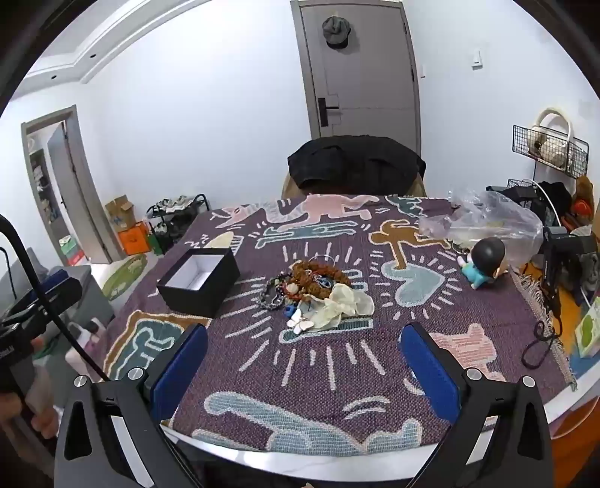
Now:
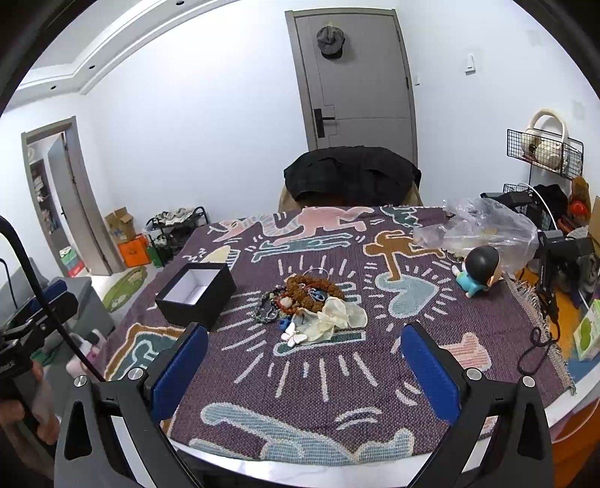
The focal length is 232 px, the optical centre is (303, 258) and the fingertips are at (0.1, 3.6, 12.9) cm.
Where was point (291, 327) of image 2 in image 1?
[297, 314]
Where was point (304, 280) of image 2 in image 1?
[310, 267]
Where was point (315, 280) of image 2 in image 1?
[322, 267]
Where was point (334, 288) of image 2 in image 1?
[340, 275]
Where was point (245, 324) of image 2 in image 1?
[249, 311]
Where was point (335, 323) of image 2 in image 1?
[342, 310]
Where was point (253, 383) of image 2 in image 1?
[258, 371]
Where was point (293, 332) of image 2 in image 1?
[299, 319]
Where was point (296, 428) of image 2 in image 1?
[303, 417]
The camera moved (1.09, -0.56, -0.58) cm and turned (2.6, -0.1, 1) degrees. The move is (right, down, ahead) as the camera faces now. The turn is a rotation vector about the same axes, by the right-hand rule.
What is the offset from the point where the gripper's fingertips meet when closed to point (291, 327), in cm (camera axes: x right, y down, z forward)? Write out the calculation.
Match in image 1: (297, 314)
Lens distortion: small
With the camera's turn undone = (297, 314) rotated by (-2.6, 0.1, -1) degrees = (298, 325)
Parallax in x = 298 - 291 = 7 px, too small to triangulate
Estimated depth ≈ 32.0 cm
Right of the camera ≈ -1.7 cm
Down from the camera ≈ 9.8 cm
From the fingertips = (right, down, depth) - fingertips = (-1.7, 9.8, 32.0) - (0.1, 3.6, 12.9) = (-1.8, 6.2, 19.1) cm
Would closing now pinch that exact spot? no
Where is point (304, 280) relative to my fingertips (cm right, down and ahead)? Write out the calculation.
Match in image 1: (310, 267)
Lens distortion: small
With the camera's turn undone = (310, 267) rotated by (-2.6, 0.1, -1) degrees = (311, 277)
Parallax in x = 311 - 304 = 7 px, too small to triangulate
Estimated depth ≈ 38.1 cm
Right of the camera = (x - centre x) × depth / focal length = (304 - 303) × 38.1 / 232 = 0.2 cm
Down from the camera = (y - centre y) × depth / focal length = (280 - 258) × 38.1 / 232 = 3.6 cm
From the fingertips = (right, down, depth) - fingertips = (0.2, 3.6, 38.1) - (0.1, 3.6, 12.9) = (0.1, 0.0, 25.2) cm
Would closing now pinch that exact spot? no
